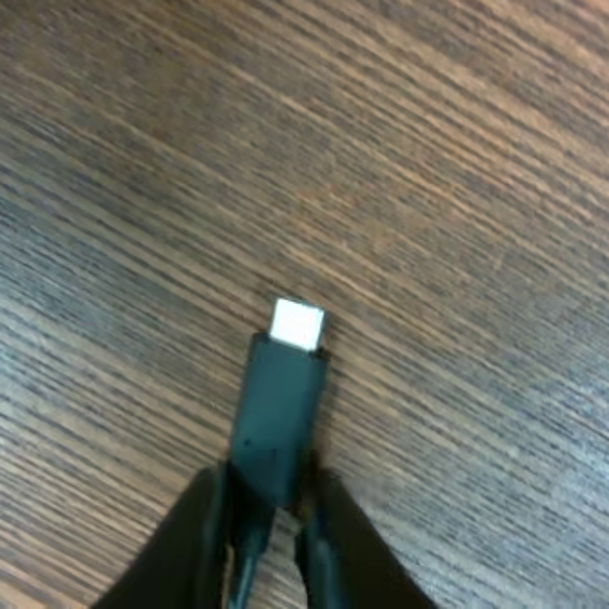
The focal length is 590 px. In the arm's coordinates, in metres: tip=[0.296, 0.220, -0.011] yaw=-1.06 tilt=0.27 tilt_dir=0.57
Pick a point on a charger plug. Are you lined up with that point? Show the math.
Charger plug: pixel (282, 408)
Going straight down, the gripper lands at: (266, 496)
Gap right in the image ≈ 0.003 m
Gap up in the image ≈ 0.016 m
Image right, in the arm's axes = (cos(yaw), sin(yaw)) = (cos(-1.06), sin(-1.06)) = (0.489, -0.872)
Image up, in the arm's axes = (-sin(yaw), cos(yaw)) = (0.872, 0.489)
Move = gap right · image right + gap up · image up = 0.003 · (0.489, -0.872) + 0.016 · (0.872, 0.489) = (0.015, 0.005) m
New position = tip + move = (0.296, 0.220) + (0.015, 0.005) = (0.311, 0.225) m
Length of the move = √(0.015² + 0.005²) = 0.016 m
Lined up (within 0.02 m)? 0.016 < 0.02, so yes
